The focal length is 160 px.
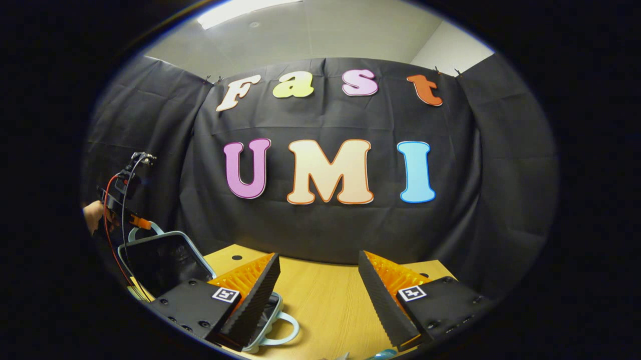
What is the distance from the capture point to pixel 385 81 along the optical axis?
0.681 metres

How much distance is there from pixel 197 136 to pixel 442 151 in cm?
141.8

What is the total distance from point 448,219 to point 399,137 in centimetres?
53.0

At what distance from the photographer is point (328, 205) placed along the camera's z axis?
26.41 inches

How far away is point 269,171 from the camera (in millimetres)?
708

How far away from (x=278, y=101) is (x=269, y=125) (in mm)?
178

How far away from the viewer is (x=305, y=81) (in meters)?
0.743

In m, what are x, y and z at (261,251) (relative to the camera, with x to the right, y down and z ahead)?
(-0.320, 0.415, 0.758)

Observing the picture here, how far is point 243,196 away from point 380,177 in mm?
641

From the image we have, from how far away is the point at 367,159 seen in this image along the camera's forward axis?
670 millimetres

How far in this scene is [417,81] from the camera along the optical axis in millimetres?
638

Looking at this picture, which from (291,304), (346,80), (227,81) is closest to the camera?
(291,304)

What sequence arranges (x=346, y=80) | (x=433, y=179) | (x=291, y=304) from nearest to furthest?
(x=291, y=304) < (x=433, y=179) < (x=346, y=80)

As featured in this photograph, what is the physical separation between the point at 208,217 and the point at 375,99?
3.930 ft

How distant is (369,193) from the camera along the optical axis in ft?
2.124

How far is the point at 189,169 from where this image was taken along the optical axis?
0.759 meters

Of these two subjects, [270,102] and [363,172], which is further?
[270,102]

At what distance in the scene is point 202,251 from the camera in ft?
2.569

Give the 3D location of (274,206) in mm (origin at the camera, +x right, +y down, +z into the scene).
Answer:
(-212, 117, 702)

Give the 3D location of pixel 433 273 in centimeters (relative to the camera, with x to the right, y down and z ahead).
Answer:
(53.1, 47.8, 50.2)

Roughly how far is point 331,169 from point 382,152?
0.799 ft

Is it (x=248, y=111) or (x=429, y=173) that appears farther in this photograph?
(x=248, y=111)

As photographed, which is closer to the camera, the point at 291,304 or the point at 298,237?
the point at 291,304
